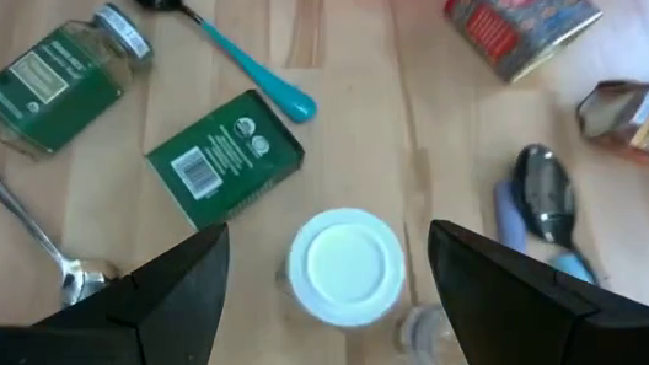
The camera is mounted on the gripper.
hey which is further back, the green jar seen at (64, 74) or the white-lidded seasoning jar seen at (347, 263)
Tell me briefly. Answer: Probably the green jar.
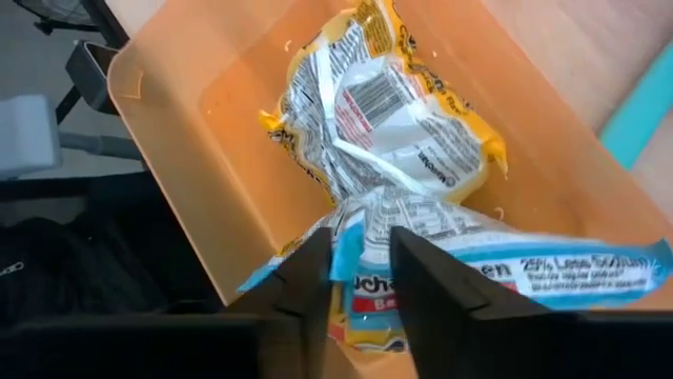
hey which is further back, the yellow-and-white food packet seen at (389, 117) or the surface at (237, 81)
Tell me briefly. Answer: Probably the surface at (237, 81).
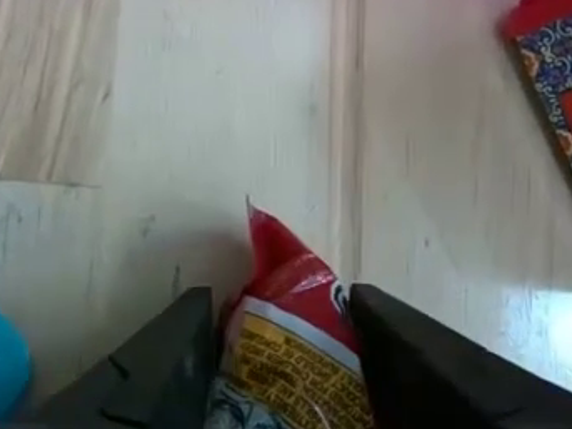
hey which is further back, the crinkly red snack packet seen at (289, 378) or the surface at (487, 323)
Tell me briefly. Answer: Probably the surface at (487, 323).
